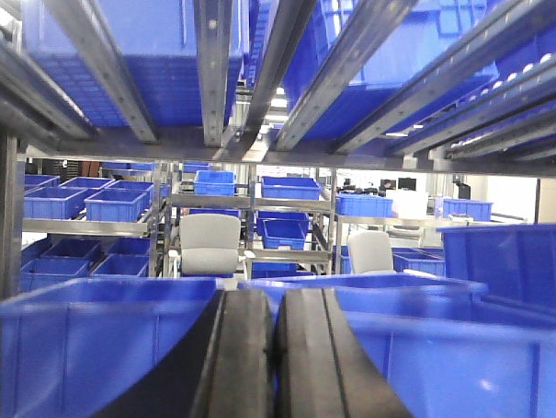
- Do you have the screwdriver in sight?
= no
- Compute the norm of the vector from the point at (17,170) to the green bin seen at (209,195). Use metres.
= not in the image
